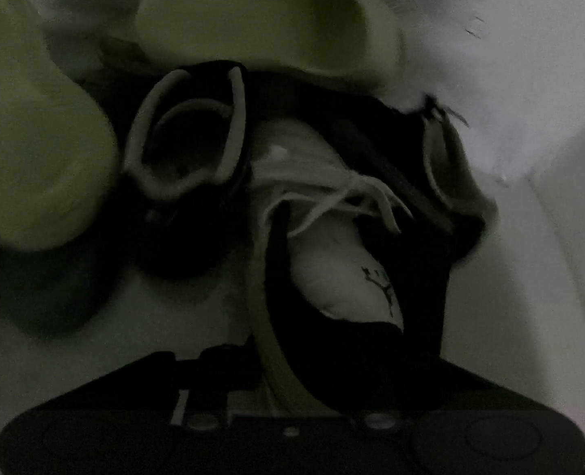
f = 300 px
### What is the distance between the camera and the spot at pixel 49,262?
A) 15.5 cm
B) 23.3 cm
A)

### Depth-wise, which is further back, the pale green slide located at 270,27 or the spot at pixel 466,295?
A) the spot at pixel 466,295
B) the pale green slide located at 270,27
A)

### Can you tell how far the beige sneaker located at 339,279 is from the camera?
A) 38.6 cm
B) 13.4 cm
C) 7.9 cm
D) 22.7 cm
B)

### Need the closer of the small black shoe located at 187,173 and the spot at pixel 230,305 to the camera.
A) the spot at pixel 230,305
B) the small black shoe located at 187,173
B)

### Which is further into the scene, the spot at pixel 89,167 or the spot at pixel 252,51?
A) the spot at pixel 252,51
B) the spot at pixel 89,167
A)

